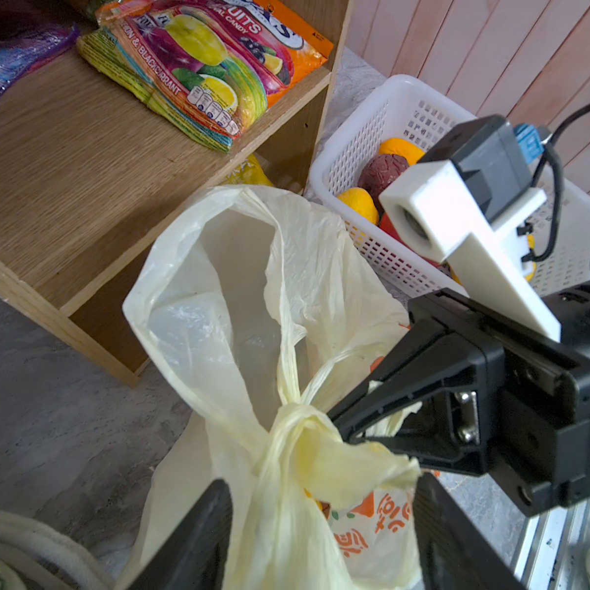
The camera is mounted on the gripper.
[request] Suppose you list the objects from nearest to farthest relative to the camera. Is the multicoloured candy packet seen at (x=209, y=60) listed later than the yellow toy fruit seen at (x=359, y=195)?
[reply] no
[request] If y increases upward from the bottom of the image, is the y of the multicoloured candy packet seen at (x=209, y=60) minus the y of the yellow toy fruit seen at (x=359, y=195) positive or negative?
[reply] positive
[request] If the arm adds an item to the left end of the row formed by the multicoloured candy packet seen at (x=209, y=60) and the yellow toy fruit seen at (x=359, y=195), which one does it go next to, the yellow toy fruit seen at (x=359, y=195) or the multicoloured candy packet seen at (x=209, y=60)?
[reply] the multicoloured candy packet
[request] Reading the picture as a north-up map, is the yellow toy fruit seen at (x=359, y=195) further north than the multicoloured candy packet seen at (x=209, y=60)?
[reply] no
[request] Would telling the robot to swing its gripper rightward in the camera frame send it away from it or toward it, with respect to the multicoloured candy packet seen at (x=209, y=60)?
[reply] away from it
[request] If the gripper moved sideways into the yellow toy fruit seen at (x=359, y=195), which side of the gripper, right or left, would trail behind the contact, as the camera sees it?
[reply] left
